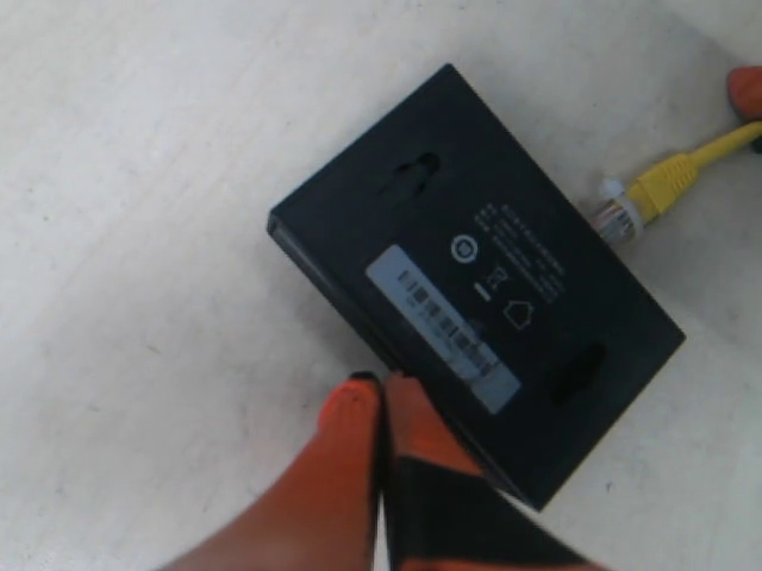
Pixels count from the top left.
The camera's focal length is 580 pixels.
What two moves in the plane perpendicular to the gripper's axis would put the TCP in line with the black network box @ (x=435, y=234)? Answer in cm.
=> right: 1.0 centimeters; up: 3.3 centimeters
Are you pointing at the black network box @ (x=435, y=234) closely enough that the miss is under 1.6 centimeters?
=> no
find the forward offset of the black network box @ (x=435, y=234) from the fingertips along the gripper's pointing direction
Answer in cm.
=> 1.9 centimeters
